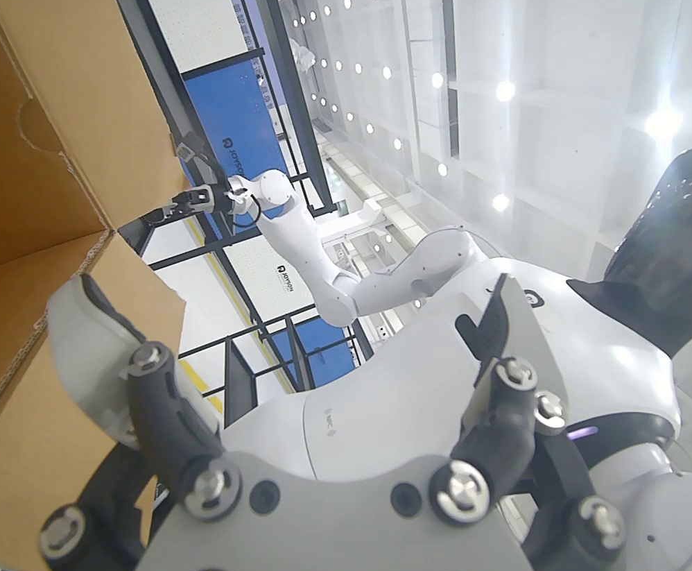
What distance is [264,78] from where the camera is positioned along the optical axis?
2.56 meters

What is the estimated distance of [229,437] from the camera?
526mm

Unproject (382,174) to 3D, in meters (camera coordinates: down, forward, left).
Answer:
(-2.332, 6.877, -0.767)

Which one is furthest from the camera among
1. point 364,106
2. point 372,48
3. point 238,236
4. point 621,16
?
point 364,106

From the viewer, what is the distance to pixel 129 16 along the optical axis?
2.220 ft

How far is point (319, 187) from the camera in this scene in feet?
3.41

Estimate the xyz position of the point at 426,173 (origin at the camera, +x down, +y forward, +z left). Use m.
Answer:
(-2.050, 5.974, -1.464)

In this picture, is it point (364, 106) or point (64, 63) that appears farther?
point (364, 106)

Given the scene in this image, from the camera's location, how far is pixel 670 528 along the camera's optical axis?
26.3 cm

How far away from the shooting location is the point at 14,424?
0.17m

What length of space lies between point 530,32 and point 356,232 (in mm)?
3947

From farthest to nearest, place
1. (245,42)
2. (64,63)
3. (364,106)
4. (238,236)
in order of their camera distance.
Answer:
1. (364,106)
2. (245,42)
3. (238,236)
4. (64,63)

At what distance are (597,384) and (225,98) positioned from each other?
2.99m

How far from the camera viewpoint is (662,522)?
270 millimetres

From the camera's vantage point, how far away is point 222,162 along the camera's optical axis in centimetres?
280.0

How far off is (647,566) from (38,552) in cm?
42.2

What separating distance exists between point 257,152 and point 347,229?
3614 mm

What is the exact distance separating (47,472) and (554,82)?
4808 millimetres

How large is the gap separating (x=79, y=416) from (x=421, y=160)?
6355 millimetres

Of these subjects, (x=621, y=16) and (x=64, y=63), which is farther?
(x=621, y=16)

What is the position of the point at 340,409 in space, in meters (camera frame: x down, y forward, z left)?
(0.174, 0.477, 0.007)

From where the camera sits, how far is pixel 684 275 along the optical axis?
0.39 meters

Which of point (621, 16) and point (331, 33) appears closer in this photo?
point (621, 16)
